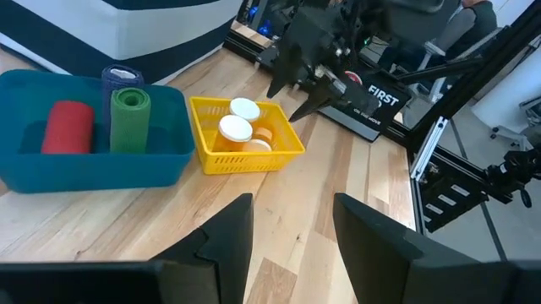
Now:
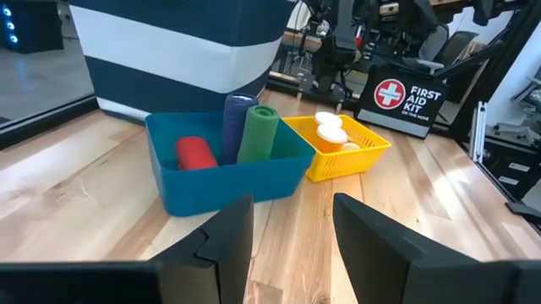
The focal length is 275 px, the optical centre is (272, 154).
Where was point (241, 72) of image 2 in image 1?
[144, 38]
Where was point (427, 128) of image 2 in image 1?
[377, 132]
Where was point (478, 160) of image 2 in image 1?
[415, 177]
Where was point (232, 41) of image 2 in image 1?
[120, 3]
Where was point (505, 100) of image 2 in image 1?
[513, 105]
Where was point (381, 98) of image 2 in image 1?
hidden
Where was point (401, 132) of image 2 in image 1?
[350, 130]
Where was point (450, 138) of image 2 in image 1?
[402, 146]
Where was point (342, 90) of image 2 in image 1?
[305, 69]
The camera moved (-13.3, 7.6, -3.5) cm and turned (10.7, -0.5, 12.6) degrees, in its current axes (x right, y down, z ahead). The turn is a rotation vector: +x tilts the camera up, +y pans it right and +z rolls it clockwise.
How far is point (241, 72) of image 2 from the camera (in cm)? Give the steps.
Match in image 1: (144, 38)
Lens distortion: small
Without the rotation = (144, 38) rotated by (-10.7, 0.5, -12.6) degrees = (137, 123)
Parallax in x = 137 - 241 = -104 px
Pixels from centre = 137 - 272 = -135 px
Depth = (focal length · move right - pixels from centre · move ahead) / parallax = (275 · (-13.3) - (-135) · (-3.5)) / (-104) = (-3657.5 - 472.5) / (-104) = -4130 / (-104) = 39.7 cm
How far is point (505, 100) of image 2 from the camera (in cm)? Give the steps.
Match in image 1: (513, 105)
Lens distortion: small
Without the rotation = (513, 105) rotated by (-10.7, 0.5, -12.6) degrees = (499, 106)
Parallax in x = 499 - 505 = -6 px, too small to triangulate
Depth ≈ 405.5 cm
